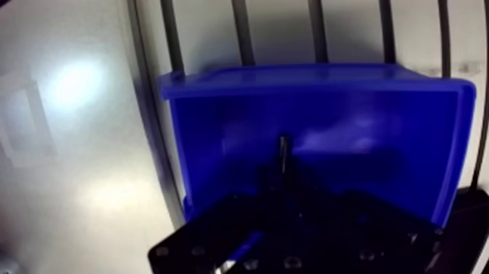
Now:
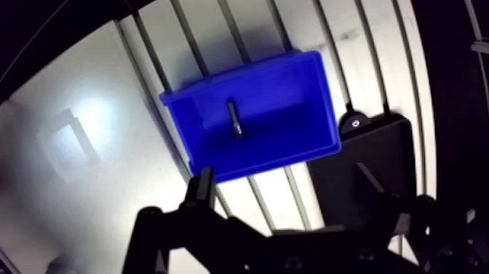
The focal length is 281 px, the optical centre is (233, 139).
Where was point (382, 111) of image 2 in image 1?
[469, 184]
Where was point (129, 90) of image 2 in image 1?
[115, 57]
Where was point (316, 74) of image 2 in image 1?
[449, 121]
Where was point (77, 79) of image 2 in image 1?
[47, 24]
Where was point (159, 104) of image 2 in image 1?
[158, 93]
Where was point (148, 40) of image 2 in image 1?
out of view
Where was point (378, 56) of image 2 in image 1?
out of view
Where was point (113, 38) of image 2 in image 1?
out of view
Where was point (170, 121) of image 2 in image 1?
[169, 123]
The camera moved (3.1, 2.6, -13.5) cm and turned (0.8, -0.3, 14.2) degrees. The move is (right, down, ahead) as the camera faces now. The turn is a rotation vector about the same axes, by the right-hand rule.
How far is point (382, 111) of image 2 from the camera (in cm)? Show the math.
Same point in image 1: (469, 184)
Lens distortion: too large to triangulate
Estimated depth ≈ 32.1 cm
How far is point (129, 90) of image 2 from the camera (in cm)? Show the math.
Same point in image 1: (115, 57)
Lens distortion: too large to triangulate
Estimated depth ≈ 32.0 cm
